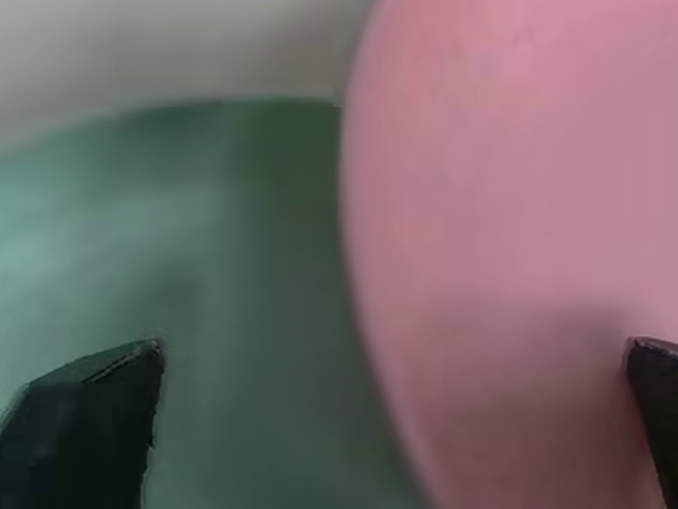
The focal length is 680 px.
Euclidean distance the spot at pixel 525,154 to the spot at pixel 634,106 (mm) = 30
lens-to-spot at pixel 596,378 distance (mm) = 101
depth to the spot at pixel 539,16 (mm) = 132
